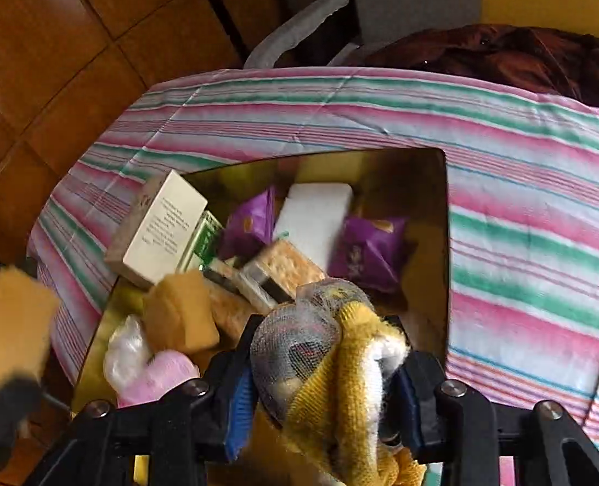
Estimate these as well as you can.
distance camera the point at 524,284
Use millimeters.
196 mm

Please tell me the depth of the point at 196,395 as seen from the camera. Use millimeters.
76 mm

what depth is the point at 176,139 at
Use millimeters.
514 mm

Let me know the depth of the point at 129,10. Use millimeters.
733 mm

